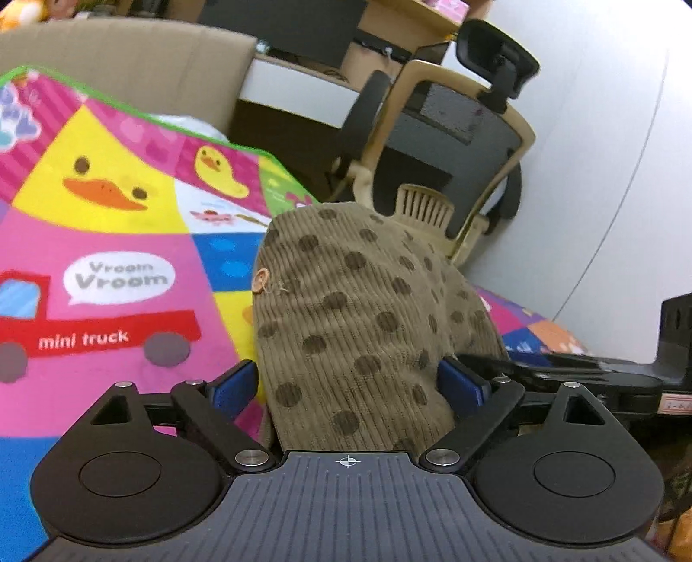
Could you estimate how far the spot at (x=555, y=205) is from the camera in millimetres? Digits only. 845
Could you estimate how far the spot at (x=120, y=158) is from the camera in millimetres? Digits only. 308
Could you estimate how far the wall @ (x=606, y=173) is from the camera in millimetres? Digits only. 665
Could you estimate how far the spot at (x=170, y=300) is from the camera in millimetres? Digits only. 189
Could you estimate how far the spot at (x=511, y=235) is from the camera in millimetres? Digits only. 1005
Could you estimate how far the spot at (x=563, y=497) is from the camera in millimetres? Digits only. 41
